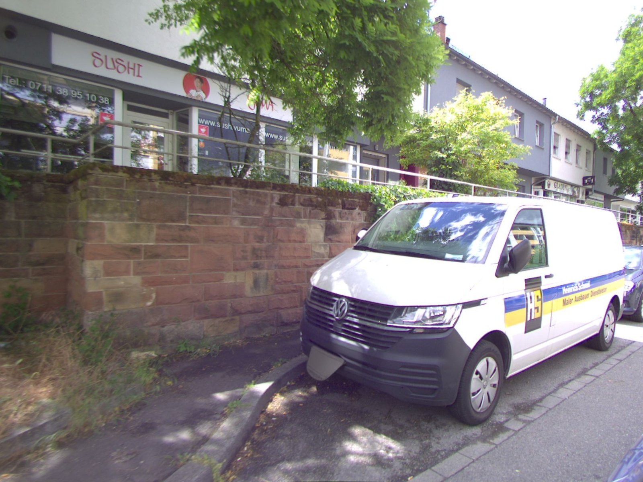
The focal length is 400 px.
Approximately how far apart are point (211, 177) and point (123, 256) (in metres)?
1.20

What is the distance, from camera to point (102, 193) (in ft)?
12.7

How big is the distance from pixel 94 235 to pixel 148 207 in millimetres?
539

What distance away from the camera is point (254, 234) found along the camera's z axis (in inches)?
194

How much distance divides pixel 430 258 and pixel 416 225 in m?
1.88

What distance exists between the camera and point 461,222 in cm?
496

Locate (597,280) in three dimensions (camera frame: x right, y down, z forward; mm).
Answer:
(3389, 474, 4786)

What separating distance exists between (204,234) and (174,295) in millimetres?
711

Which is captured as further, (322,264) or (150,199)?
(322,264)

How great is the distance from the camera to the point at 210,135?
4.67m

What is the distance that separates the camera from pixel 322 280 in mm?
3800

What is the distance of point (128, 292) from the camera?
4053 mm

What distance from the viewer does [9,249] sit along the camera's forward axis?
455cm

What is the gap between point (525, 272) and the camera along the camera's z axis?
3.60 m

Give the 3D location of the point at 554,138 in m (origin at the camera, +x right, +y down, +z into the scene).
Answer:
(12.13, -5.11, 20.29)

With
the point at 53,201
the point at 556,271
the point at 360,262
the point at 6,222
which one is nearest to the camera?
the point at 360,262

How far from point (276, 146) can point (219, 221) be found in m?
1.48

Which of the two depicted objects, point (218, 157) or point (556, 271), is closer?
point (556, 271)

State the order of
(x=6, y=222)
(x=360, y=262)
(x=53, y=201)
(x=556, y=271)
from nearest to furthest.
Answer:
(x=360, y=262)
(x=556, y=271)
(x=6, y=222)
(x=53, y=201)

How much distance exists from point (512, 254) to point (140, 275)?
357 cm

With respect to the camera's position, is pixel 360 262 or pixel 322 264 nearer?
pixel 360 262

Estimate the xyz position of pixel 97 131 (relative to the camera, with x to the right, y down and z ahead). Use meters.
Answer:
(-2.44, -1.15, 4.42)

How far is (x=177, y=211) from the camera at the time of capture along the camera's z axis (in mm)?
4304
